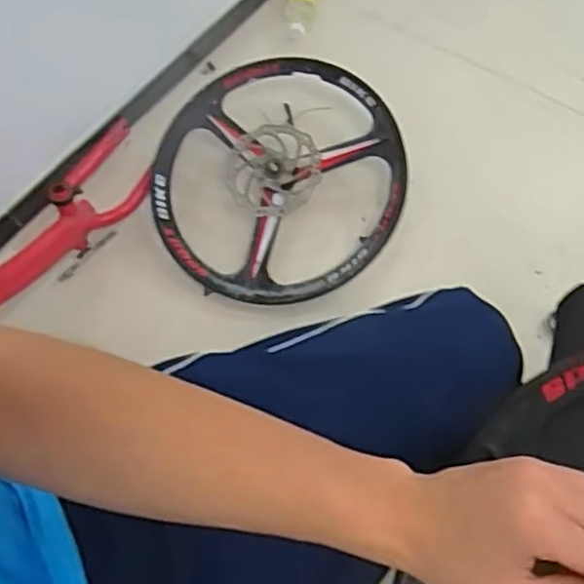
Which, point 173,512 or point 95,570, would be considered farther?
point 95,570

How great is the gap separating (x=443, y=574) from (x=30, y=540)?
0.792 feet

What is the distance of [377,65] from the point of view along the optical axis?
126.1 cm

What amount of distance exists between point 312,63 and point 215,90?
0.607 feet

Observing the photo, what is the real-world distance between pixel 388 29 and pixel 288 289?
592 mm

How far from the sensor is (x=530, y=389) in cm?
51.9

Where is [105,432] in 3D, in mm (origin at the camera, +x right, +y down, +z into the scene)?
(-87, 66, 369)

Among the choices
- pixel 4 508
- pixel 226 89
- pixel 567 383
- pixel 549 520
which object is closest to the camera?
pixel 549 520

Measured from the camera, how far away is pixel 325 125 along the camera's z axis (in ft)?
4.032

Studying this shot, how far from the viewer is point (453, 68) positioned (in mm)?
1238

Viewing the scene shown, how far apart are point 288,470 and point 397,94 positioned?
999mm

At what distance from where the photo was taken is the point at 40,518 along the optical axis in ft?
1.518

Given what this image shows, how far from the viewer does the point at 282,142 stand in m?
1.100

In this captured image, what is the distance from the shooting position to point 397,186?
1.033 meters

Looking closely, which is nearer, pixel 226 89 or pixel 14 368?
pixel 14 368

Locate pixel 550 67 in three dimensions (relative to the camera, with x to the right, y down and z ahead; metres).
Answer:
(0.490, -0.429, 1.182)

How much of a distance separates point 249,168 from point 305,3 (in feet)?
1.381

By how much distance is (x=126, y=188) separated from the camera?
1182 mm

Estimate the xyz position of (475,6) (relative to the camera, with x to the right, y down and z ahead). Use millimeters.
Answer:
(372, -590, 1286)

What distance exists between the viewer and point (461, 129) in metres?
1.173

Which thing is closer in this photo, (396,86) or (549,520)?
(549,520)

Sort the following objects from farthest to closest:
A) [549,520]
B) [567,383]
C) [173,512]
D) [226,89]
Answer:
[226,89] > [567,383] > [173,512] > [549,520]

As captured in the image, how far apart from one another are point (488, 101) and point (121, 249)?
2.280 ft
